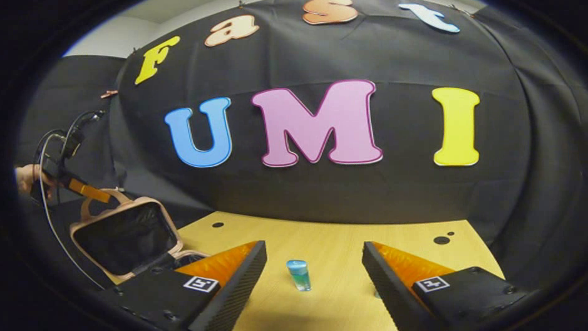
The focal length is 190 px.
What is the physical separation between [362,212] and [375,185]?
4.87 inches

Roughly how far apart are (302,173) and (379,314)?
517 mm

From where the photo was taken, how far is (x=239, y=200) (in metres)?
0.74

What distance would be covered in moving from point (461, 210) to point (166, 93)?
139.4 cm

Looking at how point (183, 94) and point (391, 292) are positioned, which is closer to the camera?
point (391, 292)

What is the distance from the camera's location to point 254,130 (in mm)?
607

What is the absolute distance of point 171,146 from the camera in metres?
0.74

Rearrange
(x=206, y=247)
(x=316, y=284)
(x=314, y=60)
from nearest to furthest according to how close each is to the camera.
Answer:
1. (x=316, y=284)
2. (x=314, y=60)
3. (x=206, y=247)

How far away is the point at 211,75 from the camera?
57.6cm

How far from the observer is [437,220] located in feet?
1.73

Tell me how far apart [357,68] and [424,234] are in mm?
663

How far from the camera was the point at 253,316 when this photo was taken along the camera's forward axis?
27.2 centimetres

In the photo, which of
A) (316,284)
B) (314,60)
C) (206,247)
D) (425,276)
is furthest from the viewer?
(206,247)

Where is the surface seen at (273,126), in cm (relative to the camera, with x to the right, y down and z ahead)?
(-6.6, -13.9, 58.1)

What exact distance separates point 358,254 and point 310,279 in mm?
179

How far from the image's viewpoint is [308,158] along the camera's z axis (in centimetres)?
58.9

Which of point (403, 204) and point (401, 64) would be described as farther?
point (403, 204)

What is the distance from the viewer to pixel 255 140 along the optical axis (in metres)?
0.62

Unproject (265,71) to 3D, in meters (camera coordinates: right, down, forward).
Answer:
(-0.095, -0.340, 0.524)

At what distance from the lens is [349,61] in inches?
17.74

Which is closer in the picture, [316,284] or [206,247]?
[316,284]

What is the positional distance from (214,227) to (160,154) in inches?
20.18

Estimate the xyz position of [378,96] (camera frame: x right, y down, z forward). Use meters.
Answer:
(0.232, -0.226, 0.462)
